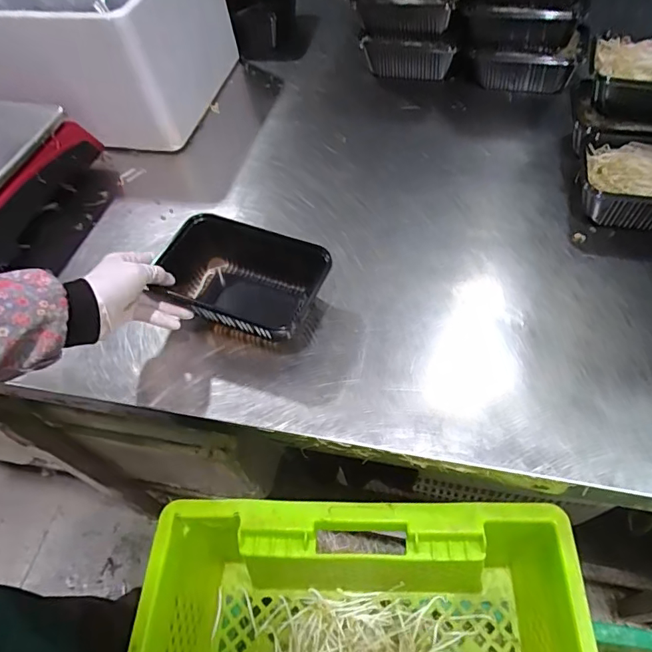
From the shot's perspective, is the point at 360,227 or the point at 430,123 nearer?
the point at 360,227

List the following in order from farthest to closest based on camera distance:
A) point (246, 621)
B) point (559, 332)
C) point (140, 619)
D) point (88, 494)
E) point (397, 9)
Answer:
point (88, 494) > point (397, 9) > point (246, 621) > point (559, 332) > point (140, 619)

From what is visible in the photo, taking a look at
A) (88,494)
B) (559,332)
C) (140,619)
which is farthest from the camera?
(88,494)

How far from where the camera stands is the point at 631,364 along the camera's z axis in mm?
483

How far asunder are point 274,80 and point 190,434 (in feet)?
2.094

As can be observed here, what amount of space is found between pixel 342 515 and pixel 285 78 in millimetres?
781

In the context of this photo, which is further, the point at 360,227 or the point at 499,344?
the point at 360,227

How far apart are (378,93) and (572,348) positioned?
0.572 metres

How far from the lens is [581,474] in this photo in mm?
429

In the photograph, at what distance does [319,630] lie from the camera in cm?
56.7

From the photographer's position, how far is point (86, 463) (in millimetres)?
1008

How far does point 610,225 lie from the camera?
23.42 inches

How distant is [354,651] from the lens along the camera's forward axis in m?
0.552

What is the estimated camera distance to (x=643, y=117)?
607mm

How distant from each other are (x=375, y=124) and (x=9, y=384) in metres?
0.631

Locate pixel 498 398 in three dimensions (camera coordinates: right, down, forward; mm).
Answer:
(179, 75, 487)

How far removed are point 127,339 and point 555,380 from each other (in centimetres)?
47.3

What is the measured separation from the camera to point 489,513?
0.475 m

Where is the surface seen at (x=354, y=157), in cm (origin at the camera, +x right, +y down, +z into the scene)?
(4.5, -26.2, 75.1)

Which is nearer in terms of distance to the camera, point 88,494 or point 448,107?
point 448,107

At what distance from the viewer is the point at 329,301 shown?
57.9 cm

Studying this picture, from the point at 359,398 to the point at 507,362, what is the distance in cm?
16.6

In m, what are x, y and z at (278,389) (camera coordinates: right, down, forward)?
(-0.050, 0.068, 0.520)
